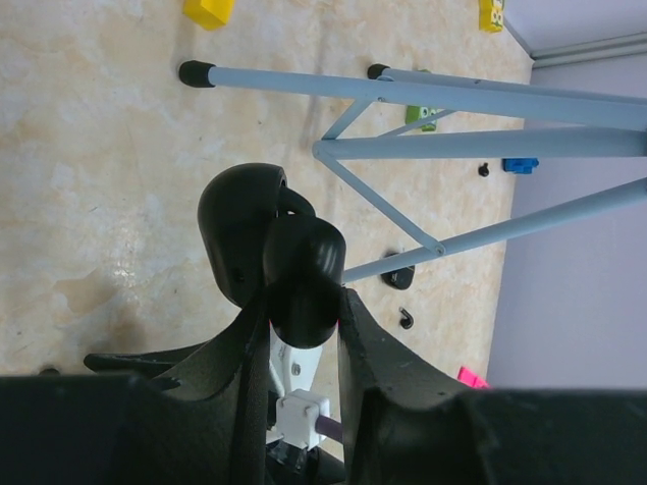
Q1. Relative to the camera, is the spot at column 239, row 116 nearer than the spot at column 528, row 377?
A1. yes

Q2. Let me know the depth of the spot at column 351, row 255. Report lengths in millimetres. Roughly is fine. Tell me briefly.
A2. About 513 millimetres from the camera.

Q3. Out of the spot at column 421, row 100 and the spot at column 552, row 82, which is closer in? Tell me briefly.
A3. Looks like the spot at column 421, row 100.

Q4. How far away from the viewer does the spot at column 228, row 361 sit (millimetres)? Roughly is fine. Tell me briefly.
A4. Somewhere near 87 millimetres.

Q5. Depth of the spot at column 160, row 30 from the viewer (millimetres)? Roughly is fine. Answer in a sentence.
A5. The camera is 315 millimetres from the spot at column 160, row 30.

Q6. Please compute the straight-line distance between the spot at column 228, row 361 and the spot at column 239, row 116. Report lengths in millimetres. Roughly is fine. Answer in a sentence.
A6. The distance is about 322 millimetres.

